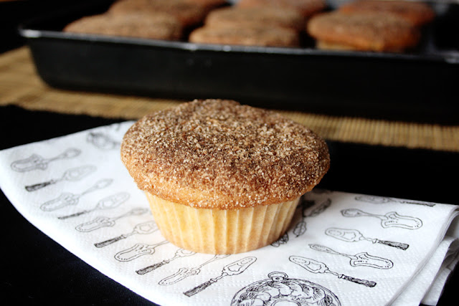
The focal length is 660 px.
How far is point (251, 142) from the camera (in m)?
0.26
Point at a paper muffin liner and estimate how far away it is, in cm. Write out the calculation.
Location: (221, 225)
Opposite edges: (157, 223), (287, 226)
Span in the image = sqrt((287 - 157)^2 + (226 - 223)^2) = 130 px
Actual span: about 5.2 cm
Depth = focal length * actual span / span in the image = 660 * 5.2 / 130 = 26.4 cm
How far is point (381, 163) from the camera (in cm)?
31.8
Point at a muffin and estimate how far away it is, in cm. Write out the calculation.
Location: (223, 173)
Opposite edges: (125, 165), (320, 178)
Span in the image = sqrt((320 - 125)^2 + (178 - 165)^2) = 195 px
Actual span: about 7.7 cm
Depth = focal length * actual span / span in the image = 660 * 7.7 / 195 = 26.1 cm
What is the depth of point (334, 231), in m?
0.27
